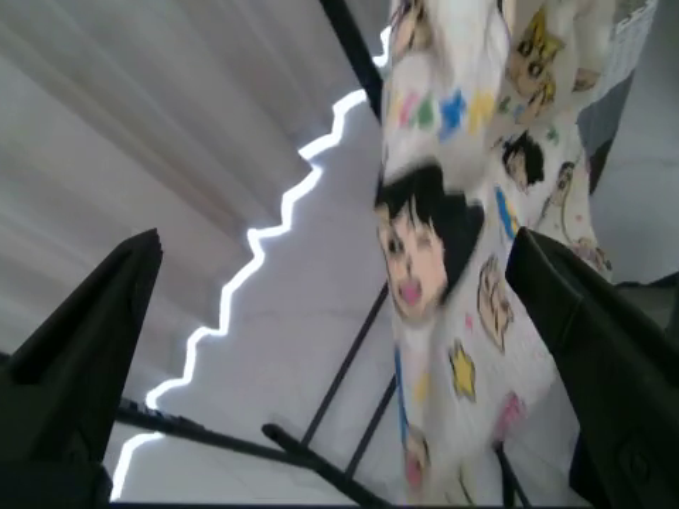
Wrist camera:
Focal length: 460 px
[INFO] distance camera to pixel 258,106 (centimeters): 136.3
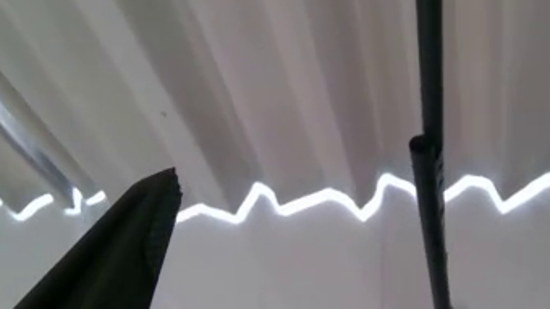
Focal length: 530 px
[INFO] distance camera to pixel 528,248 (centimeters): 114.2
